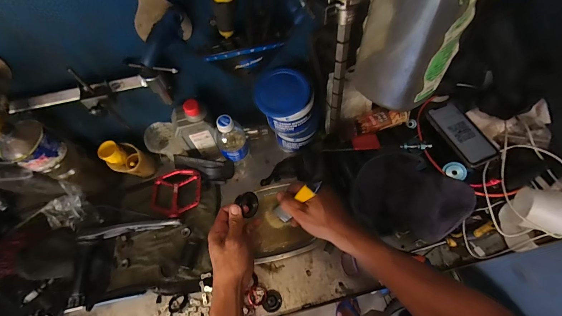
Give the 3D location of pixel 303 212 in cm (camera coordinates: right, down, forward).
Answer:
(3.6, 8.7, 43.3)

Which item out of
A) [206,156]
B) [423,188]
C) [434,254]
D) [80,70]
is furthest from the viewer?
[206,156]

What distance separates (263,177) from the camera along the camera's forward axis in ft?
2.138

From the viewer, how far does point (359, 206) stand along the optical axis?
1.759 ft

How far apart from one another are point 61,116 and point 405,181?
654mm

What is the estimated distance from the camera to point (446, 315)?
1.109 feet

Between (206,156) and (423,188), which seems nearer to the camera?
(423,188)

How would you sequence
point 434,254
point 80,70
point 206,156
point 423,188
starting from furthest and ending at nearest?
point 206,156
point 434,254
point 423,188
point 80,70

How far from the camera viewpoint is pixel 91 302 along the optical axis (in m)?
0.524

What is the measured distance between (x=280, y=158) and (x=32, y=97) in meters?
0.470

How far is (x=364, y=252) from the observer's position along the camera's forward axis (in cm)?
39.1

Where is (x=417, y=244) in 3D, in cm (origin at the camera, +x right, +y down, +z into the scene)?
(27.9, 17.7, 55.5)

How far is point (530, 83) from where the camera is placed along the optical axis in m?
0.498

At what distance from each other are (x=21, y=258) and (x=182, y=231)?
0.296 m

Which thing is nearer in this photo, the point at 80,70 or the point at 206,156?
the point at 80,70

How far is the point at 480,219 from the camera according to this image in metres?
0.567

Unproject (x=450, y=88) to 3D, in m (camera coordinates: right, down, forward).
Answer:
(0.374, -0.153, 0.601)

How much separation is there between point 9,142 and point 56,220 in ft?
0.778

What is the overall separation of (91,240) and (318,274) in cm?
46.2

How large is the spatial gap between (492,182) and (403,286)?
31.3 cm

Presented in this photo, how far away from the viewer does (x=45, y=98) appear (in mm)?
444

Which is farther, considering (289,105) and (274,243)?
(274,243)

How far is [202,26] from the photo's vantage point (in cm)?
42.9
